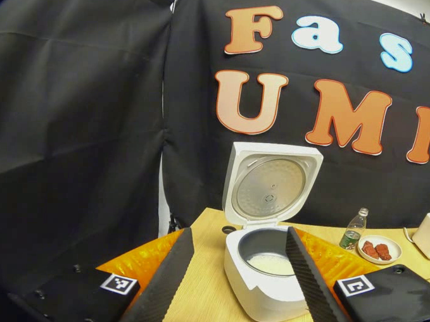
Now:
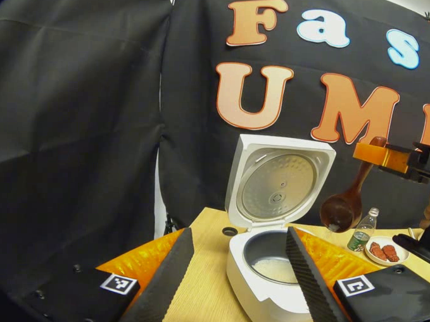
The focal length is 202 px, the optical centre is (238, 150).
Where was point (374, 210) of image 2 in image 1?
[364, 210]
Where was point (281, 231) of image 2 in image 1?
[275, 228]
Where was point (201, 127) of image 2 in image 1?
[202, 132]
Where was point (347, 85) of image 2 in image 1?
[340, 90]
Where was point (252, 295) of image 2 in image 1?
[245, 287]
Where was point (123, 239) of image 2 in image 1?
[129, 239]
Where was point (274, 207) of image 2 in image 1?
[267, 206]
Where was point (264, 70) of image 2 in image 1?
[260, 77]
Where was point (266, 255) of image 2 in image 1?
[261, 251]
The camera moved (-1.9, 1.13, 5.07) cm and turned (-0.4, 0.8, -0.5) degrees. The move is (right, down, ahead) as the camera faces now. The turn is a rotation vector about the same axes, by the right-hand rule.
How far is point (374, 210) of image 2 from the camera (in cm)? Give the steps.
Match in image 1: (364, 210)
Lens distortion: too large to triangulate
Estimated depth ≈ 47.2 cm
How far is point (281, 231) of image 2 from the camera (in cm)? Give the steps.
Match in image 1: (275, 228)
Lens distortion: too large to triangulate
Estimated depth ≈ 46.4 cm
